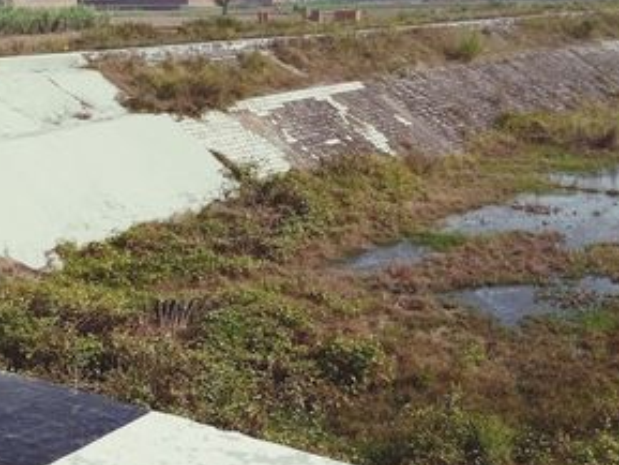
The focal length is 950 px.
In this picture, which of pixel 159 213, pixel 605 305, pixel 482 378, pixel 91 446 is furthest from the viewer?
pixel 159 213

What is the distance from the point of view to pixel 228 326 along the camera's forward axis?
11.6 metres

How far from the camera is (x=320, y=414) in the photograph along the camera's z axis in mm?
9926

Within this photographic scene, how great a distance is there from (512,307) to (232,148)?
879 cm

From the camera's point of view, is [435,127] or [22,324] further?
[435,127]

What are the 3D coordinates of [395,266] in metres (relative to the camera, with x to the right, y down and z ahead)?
(1.45, 0.58, 16.15)

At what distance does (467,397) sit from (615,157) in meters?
18.3

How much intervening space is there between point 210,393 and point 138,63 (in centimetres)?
1474

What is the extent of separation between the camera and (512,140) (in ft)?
94.8

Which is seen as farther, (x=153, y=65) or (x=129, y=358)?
(x=153, y=65)

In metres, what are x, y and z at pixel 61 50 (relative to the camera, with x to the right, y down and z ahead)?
(-6.76, -4.95, 25.48)

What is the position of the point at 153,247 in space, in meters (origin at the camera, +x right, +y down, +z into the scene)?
(-2.61, 0.25, 15.73)

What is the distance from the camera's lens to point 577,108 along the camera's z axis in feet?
115

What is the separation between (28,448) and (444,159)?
24.1 m

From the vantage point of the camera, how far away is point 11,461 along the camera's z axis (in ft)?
4.89

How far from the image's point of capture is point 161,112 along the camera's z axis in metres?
20.7

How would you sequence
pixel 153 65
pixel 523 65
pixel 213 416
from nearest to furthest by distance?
pixel 213 416 < pixel 153 65 < pixel 523 65

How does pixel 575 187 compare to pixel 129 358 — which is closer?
pixel 129 358

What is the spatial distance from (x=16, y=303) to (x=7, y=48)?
17283mm

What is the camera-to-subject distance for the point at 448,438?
900 centimetres

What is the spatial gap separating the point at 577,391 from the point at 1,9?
38465 mm

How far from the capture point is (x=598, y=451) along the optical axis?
346 inches

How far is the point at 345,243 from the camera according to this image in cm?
1775
